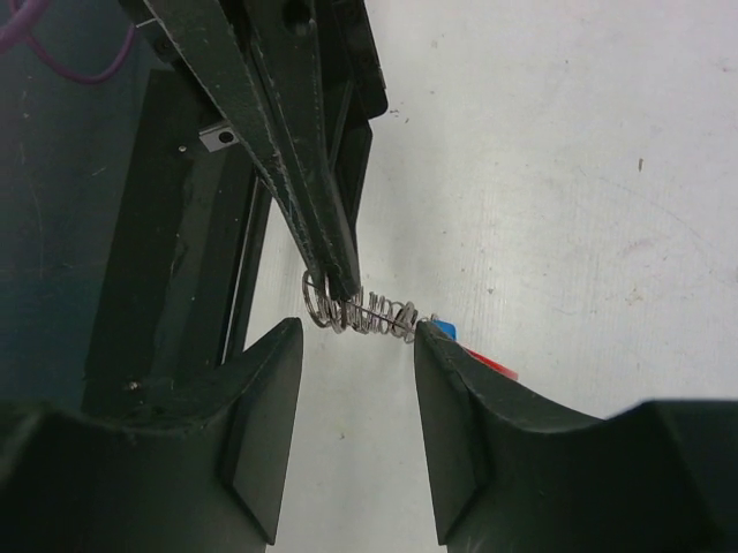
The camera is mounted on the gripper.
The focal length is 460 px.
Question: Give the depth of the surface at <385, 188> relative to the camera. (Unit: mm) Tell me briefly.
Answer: Estimated at 444 mm.

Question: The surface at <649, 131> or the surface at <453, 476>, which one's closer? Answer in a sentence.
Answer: The nearer one is the surface at <453, 476>.

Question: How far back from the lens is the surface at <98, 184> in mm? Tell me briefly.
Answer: Close to 474 mm.

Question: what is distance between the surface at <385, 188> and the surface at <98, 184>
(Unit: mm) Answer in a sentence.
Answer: It comes to 302 mm.

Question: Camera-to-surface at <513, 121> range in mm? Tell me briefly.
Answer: 440 mm, roughly.

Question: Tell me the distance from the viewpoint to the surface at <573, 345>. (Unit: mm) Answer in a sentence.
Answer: Its depth is about 406 mm.

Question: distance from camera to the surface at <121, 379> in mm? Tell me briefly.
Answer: Around 441 mm.

